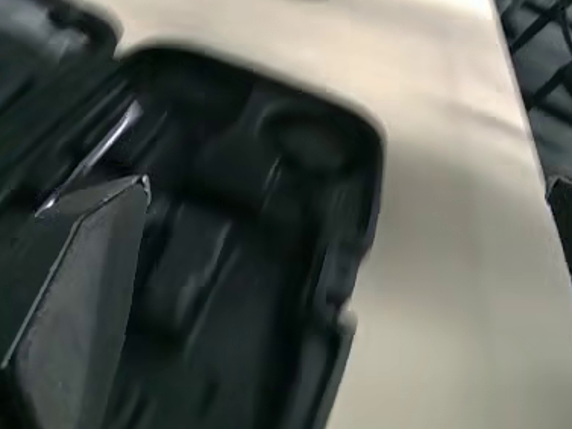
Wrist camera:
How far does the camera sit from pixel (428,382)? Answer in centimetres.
It's about 22 centimetres away.
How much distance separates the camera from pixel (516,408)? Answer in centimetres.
Somewhere near 23 centimetres.
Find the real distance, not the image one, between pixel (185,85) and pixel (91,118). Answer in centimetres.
Somewhere around 6 centimetres.
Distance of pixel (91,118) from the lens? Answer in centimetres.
25 centimetres, roughly.
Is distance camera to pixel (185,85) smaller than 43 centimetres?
Yes
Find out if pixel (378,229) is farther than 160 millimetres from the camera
Yes
